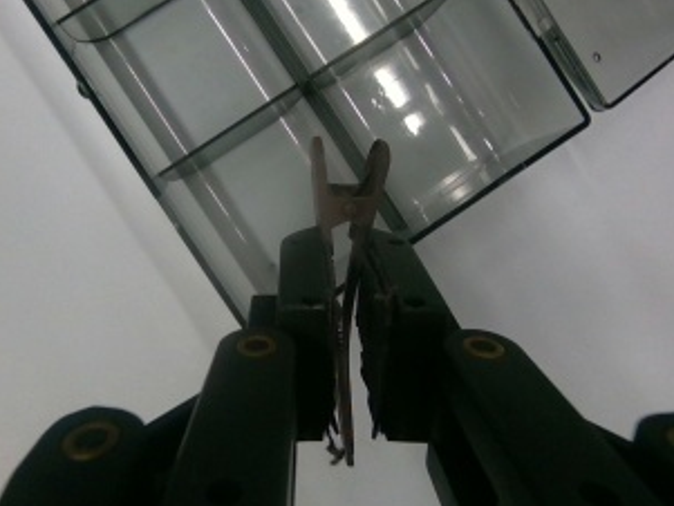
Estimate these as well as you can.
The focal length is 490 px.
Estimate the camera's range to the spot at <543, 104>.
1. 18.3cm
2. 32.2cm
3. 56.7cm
1

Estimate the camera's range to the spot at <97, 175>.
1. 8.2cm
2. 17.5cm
2

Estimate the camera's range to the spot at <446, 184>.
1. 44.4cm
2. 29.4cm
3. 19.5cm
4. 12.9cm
3

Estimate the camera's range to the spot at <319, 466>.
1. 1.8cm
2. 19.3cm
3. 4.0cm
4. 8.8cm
2

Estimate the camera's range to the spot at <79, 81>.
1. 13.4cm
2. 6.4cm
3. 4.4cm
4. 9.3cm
1

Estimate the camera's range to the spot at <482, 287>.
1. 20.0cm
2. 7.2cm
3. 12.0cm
1

